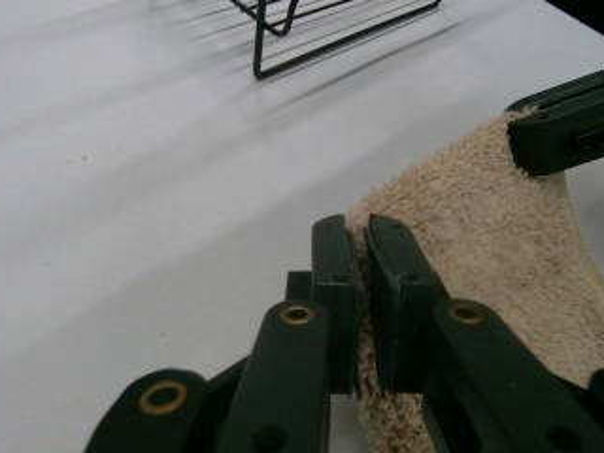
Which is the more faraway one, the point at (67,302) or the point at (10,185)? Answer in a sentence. That's the point at (10,185).
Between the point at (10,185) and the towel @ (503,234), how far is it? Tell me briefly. Approximately 203 mm.
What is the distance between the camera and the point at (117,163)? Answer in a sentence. I'd estimate 190 mm.
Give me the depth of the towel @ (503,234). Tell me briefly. 161 mm from the camera.
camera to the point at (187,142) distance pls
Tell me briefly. Maybe 204 mm.
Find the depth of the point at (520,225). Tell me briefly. Close to 164 mm.
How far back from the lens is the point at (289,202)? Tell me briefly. Depth: 194 mm.
